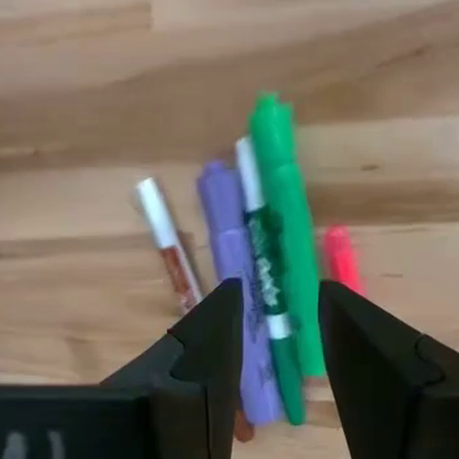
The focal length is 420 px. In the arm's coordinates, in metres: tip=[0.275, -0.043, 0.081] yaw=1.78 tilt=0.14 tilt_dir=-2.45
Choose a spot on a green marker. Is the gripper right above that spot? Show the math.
Green marker: pixel (278, 211)
Going straight down, the gripper lands at: (284, 236)
Offset right in the picture: about -0.002 m
Offset up in the picture: about 0.010 m
Picture right, in the arm's axes = (cos(yaw), sin(yaw)) = (cos(1.78), sin(1.78)) = (-0.208, 0.978)
Picture up, in the arm's axes = (-sin(yaw), cos(yaw)) = (-0.978, -0.208)
Move = offset right * picture right + offset up * picture up = -0.002 * (-0.208, 0.978) + 0.010 * (-0.978, -0.208) = (-0.009, -0.004) m
Target = tip + move = (0.275, -0.043) + (-0.009, -0.004) = (0.266, -0.047) m
Length of the move = sqrt((-0.009)^2 + (-0.004)^2) = 0.010 m
Lined up (within 0.02 m)? 0.010 < 0.02, so yes
